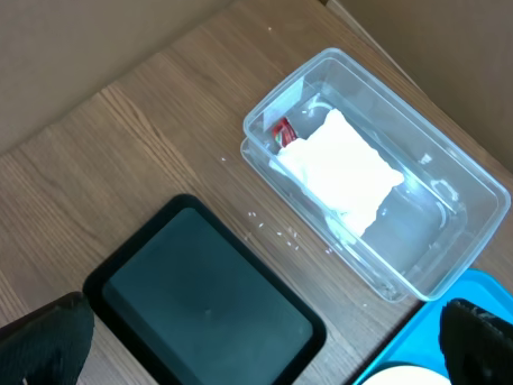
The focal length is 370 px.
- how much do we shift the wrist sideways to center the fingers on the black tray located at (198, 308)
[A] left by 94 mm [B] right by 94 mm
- [A] left by 94 mm
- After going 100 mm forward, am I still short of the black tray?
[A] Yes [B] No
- [A] Yes
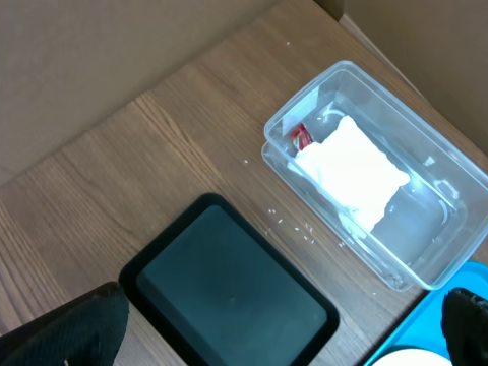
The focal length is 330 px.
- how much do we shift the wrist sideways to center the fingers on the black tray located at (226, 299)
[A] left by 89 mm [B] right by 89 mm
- [A] left by 89 mm
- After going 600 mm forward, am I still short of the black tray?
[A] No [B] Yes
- [A] No
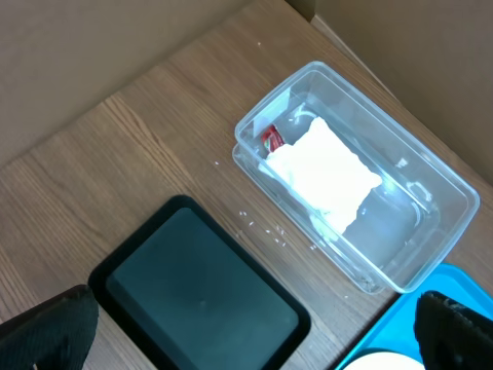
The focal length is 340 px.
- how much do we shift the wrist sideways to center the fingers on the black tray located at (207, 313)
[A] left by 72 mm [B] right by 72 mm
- [A] left by 72 mm
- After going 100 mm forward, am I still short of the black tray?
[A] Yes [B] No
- [A] Yes
